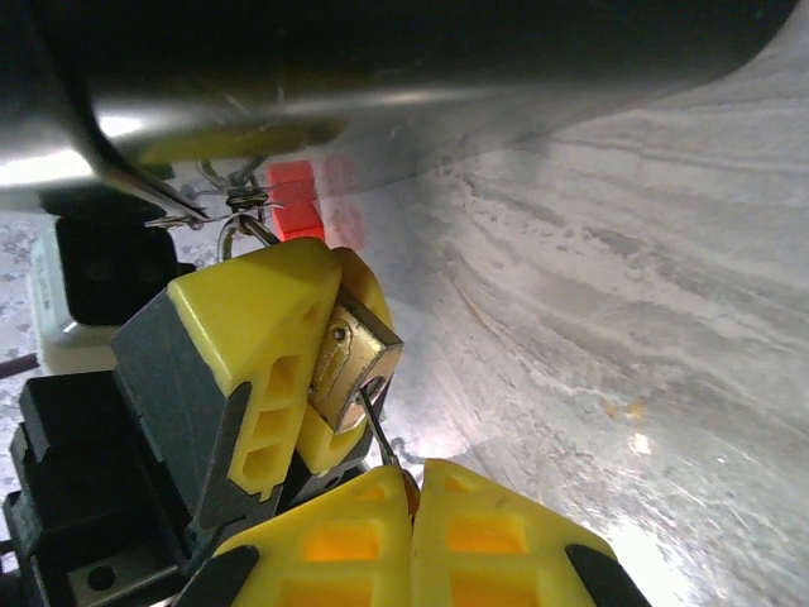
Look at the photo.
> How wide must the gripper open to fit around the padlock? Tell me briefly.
My estimate is 1.9 cm.
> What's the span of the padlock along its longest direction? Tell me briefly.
It comes to about 3.2 cm.
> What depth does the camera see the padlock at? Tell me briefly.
I'd estimate 11.8 cm.
